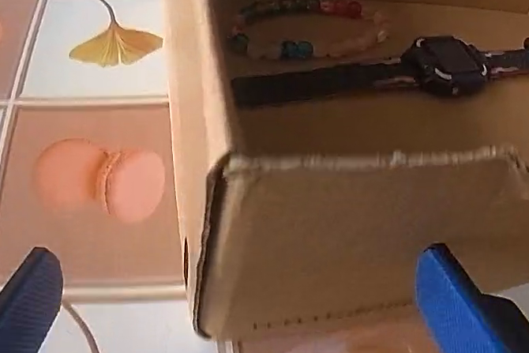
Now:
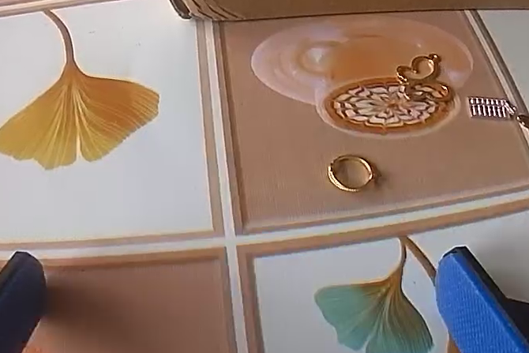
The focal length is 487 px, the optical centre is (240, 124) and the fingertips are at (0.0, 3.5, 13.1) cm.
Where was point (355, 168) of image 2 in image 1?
out of view
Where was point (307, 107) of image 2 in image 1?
out of view
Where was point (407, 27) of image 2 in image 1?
[400, 331]
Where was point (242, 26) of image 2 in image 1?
[259, 344]
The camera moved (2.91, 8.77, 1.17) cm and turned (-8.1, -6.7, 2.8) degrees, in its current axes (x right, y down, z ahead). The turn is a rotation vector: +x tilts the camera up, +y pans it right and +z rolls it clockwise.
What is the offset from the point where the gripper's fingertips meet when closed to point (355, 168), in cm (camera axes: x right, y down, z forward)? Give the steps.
In image 1: out of view, so can't triangulate
Depth by eye: about 13.1 cm
Right of the camera = (x - centre x) * depth / focal length = (355 - 240) * 13.1 / 487 = 3.1 cm
Down from the camera = (y - centre y) * depth / focal length = (168 - 124) * 13.1 / 487 = 1.2 cm
Offset = (right, down, depth) - fingertips = (3.1, 1.2, 13.1) - (0.0, 3.5, 13.1) = (3.1, -2.3, 0.0) cm
Would the fingertips close on that exact spot? no
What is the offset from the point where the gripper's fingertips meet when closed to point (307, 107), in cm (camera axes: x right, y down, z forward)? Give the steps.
In image 1: out of view, so can't triangulate
Depth by eye: about 14.2 cm
Right of the camera = (x - centre x) * depth / focal length = (307 - 240) * 14.2 / 487 = 2.0 cm
Down from the camera = (y - centre y) * depth / focal length = (107 - 124) * 14.2 / 487 = -0.5 cm
Offset = (right, down, depth) - fingertips = (2.0, -0.5, 14.2) - (0.0, 3.5, 13.1) = (2.0, -4.0, 1.1) cm
Would the fingertips close on that exact spot? no
